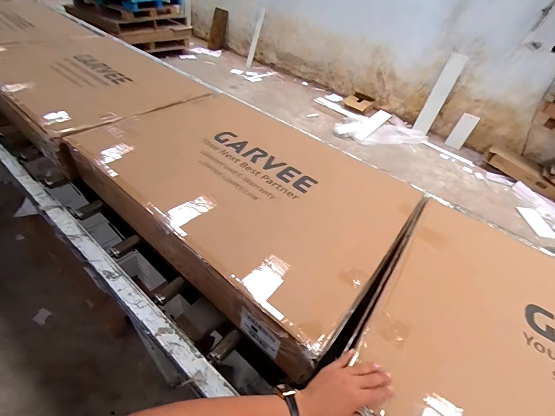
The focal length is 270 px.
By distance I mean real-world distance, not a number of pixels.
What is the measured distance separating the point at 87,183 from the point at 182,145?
0.373 meters

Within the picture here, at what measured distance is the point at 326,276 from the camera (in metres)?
0.561

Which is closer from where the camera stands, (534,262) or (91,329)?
(534,262)

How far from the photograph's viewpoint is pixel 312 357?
452mm

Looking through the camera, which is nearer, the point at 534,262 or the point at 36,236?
the point at 534,262

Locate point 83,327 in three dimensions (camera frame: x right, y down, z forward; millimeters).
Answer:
(-902, 556, 1267)

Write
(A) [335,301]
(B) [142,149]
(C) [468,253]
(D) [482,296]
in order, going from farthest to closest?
(B) [142,149], (C) [468,253], (D) [482,296], (A) [335,301]

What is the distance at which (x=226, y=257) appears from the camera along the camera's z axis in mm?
637

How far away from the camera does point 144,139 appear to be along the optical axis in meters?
0.965

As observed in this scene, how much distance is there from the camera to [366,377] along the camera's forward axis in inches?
16.80

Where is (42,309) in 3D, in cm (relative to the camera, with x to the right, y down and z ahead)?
(-109.2, 47.1, 126.8)

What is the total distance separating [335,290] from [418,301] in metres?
0.177

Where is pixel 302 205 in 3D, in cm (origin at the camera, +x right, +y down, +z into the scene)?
(6.6, -0.8, 71.6)

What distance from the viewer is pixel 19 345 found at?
1.208 meters

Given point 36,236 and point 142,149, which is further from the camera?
point 36,236

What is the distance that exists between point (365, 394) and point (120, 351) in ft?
4.129

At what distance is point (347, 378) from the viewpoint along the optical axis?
0.415 m

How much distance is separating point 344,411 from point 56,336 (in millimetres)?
1434

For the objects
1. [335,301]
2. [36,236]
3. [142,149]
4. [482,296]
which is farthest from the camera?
[36,236]

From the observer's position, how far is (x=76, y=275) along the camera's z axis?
4.312 feet

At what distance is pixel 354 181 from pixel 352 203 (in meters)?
0.131

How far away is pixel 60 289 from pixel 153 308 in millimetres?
1006

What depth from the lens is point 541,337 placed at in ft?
1.728
